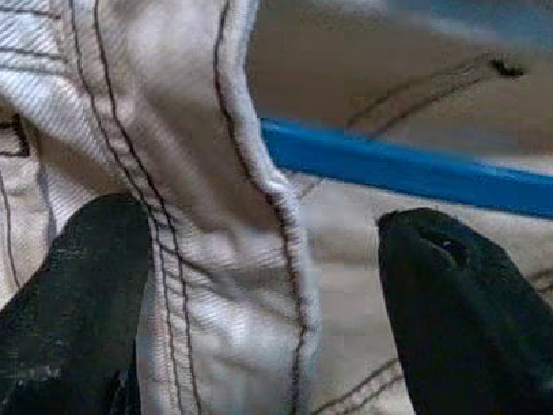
camera depth of the spot at x=27, y=304 (inches): 2.6
nearest to cam (the spot at x=63, y=93|the spot at x=27, y=314): spot at x=27, y=314
depth reading for the spot at x=34, y=173 (inches): 3.9
the spot at x=303, y=321 vs the spot at x=478, y=335 nearer: spot at x=478, y=335
the spot at x=76, y=226 z-depth (inches): 3.5
real distance the spot at x=76, y=226 to the spot at x=27, y=314 (inches): 1.1
distance the spot at x=34, y=173 to the spot at x=27, y=304 (inches): 1.6
